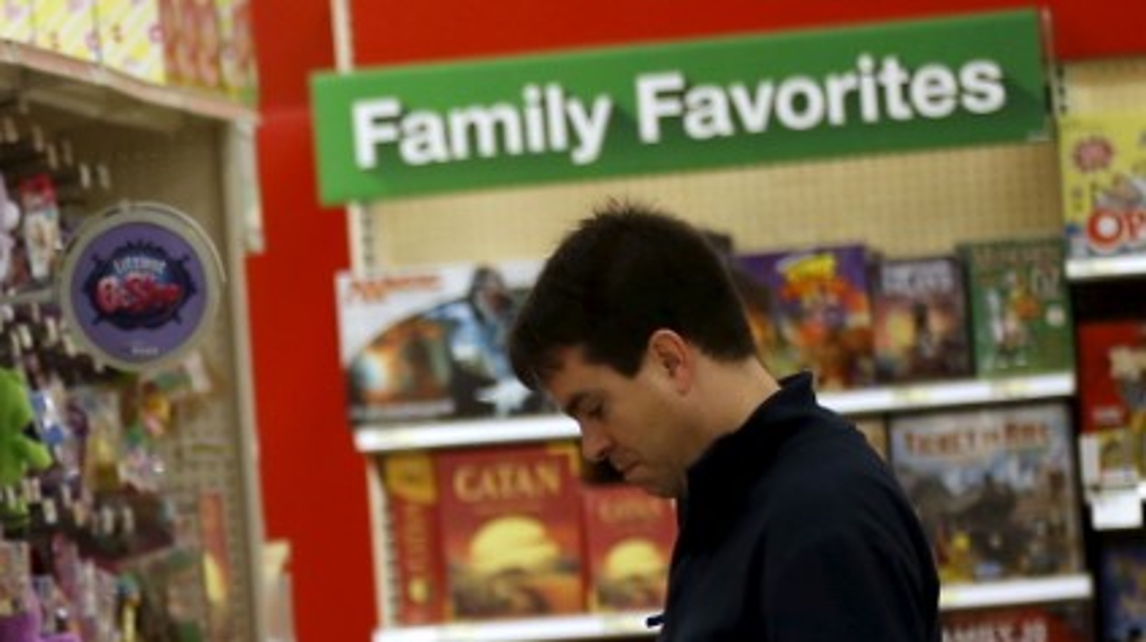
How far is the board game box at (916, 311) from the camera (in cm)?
1414.8
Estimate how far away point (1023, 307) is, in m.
14.062
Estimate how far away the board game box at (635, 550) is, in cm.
1414.8
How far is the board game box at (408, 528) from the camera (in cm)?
1432.0
